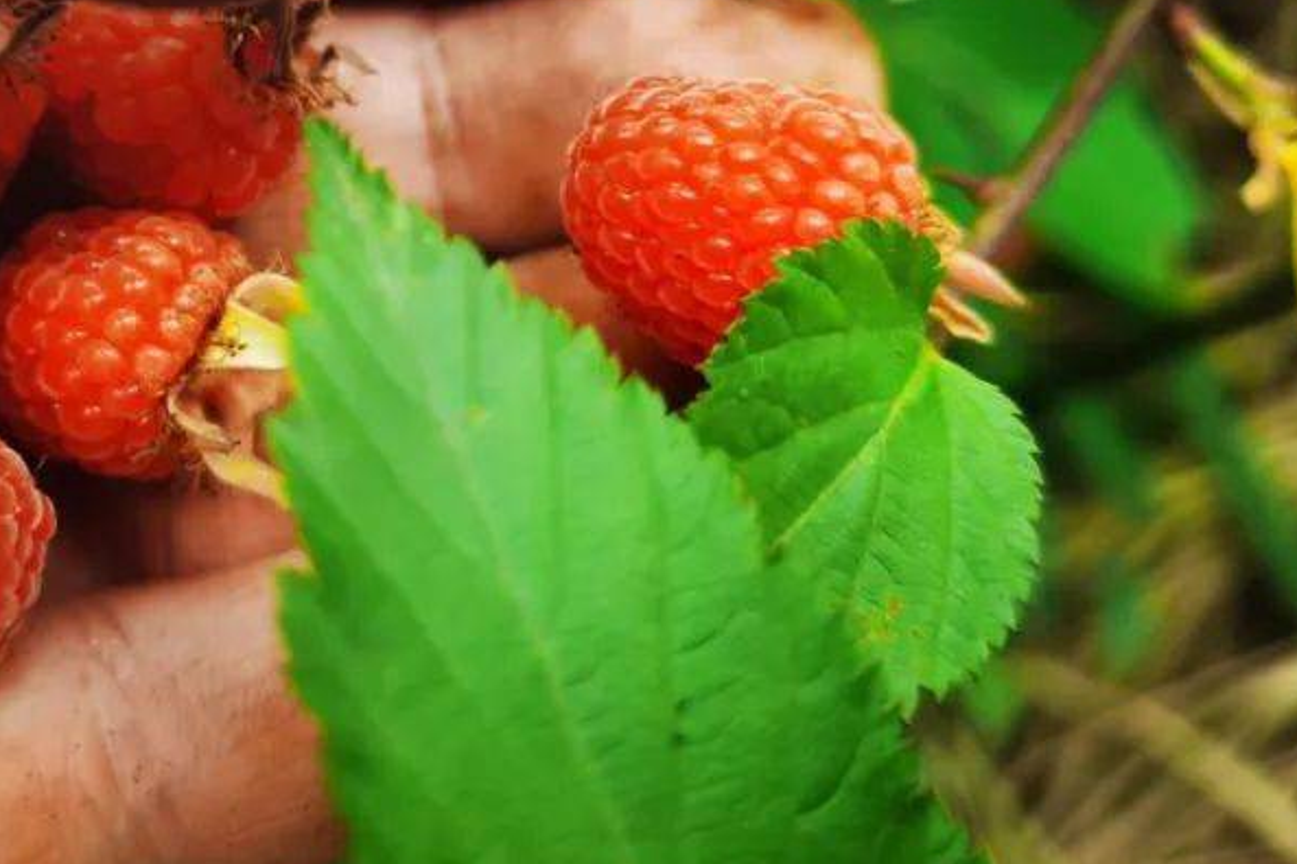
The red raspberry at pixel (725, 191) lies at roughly 15 cm from the camera.
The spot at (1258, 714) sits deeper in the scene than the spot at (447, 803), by 12 cm.
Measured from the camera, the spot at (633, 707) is 12 cm away.
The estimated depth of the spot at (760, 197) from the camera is 15 cm.
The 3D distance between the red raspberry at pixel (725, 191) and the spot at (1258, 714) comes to 11 cm.
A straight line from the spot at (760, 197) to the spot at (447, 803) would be 5 cm long.
